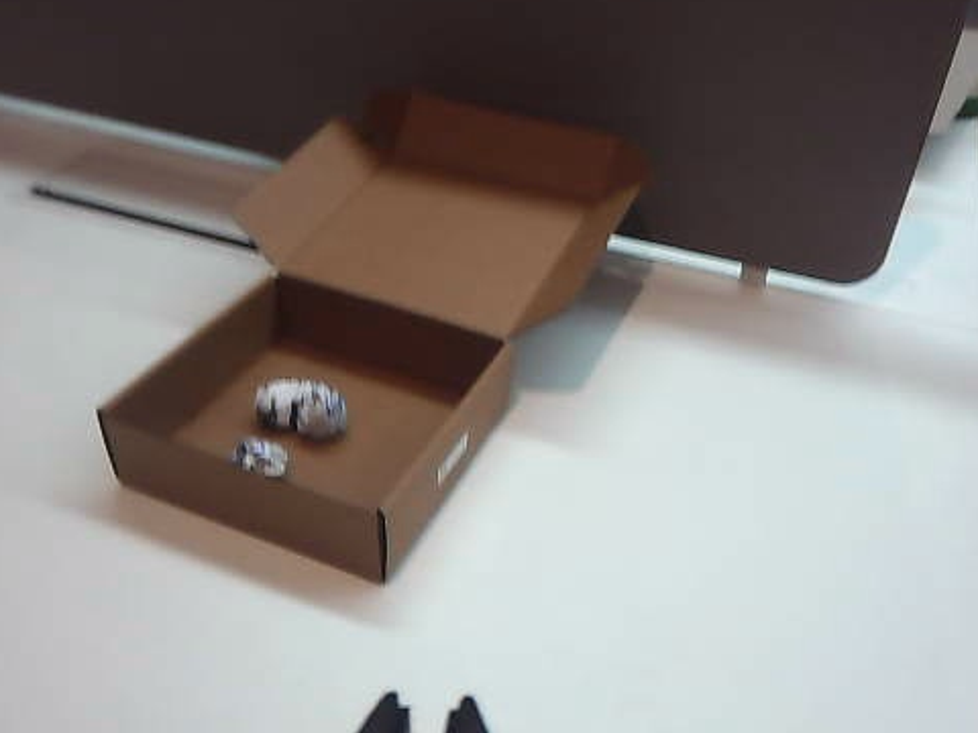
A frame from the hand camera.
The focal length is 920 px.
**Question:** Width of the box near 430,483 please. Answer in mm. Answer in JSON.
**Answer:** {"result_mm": 260}

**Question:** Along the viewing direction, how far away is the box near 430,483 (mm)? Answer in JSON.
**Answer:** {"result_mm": 582}

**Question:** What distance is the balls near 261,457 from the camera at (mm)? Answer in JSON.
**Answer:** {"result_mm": 601}

